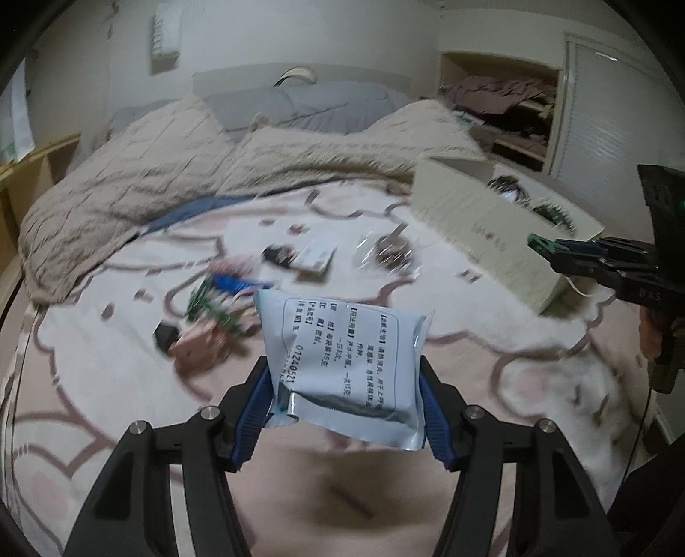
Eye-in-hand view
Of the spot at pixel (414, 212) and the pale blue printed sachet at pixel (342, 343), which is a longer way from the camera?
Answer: Probably the spot at pixel (414, 212).
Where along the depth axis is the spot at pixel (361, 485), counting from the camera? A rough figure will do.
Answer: The spot at pixel (361, 485) sits about 15 cm away.
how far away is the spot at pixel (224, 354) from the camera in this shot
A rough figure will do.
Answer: It's 24 cm away.
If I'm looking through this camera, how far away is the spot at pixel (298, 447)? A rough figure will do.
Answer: It's roughly 17 cm from the lens.
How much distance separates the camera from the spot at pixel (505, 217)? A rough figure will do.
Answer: That's 29 cm.
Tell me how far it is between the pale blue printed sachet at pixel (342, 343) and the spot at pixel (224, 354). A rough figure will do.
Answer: That's roughly 18 cm.
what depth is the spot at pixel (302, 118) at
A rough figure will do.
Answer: The spot at pixel (302, 118) sits about 75 cm away.
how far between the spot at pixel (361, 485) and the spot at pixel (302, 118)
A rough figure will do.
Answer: approx 96 cm
